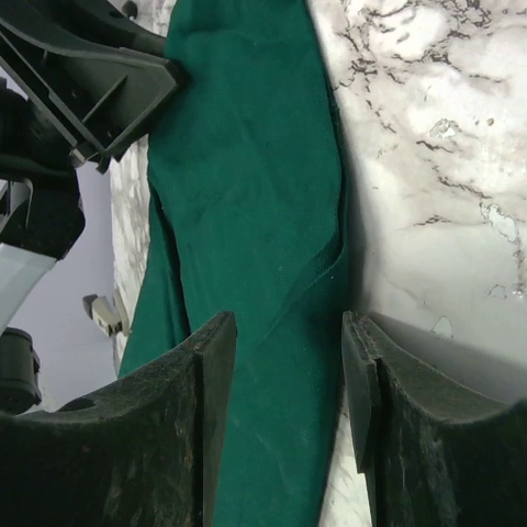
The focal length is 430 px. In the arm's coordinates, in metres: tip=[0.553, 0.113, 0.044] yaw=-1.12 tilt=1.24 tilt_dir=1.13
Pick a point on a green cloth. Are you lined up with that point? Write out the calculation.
Green cloth: at (246, 175)
Spot straight below the gripper: (335, 313)
Error right in the picture ≈ -0.074 m
Error up in the picture ≈ 0.060 m
Picture right, in the arm's axes = (cos(yaw), sin(yaw)) = (cos(-1.12), sin(-1.12)) = (0.436, -0.900)
Picture up, in the arm's axes = (-sin(yaw), cos(yaw)) = (0.900, 0.436)
Move = error right × picture right + error up × picture up = -0.074 × (0.436, -0.900) + 0.060 × (0.900, 0.436) = (0.022, 0.093) m
Goal = tip + move = (0.553, 0.113) + (0.022, 0.093) = (0.575, 0.206) m
Distance to move = √(0.022² + 0.093²) = 0.096 m
Lined up (within 0.02 m)? 0.096 ≥ 0.02, so no
